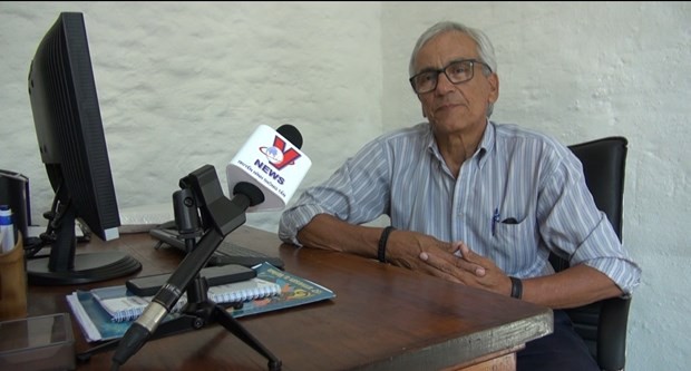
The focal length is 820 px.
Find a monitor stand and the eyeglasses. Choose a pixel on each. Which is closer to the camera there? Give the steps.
Monitor stand: pixel (83, 269), depth ~ 113.1 cm
Eyeglasses: pixel (450, 72), depth ~ 151.5 cm
Comparison: 113.1 < 151.5
Closer: monitor stand
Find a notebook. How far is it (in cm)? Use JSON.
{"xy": [214, 293], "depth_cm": 94.9}
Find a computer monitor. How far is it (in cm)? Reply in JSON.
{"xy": [74, 159], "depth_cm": 102.1}
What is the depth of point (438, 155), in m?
1.527
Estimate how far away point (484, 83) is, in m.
1.526
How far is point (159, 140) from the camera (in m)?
1.924
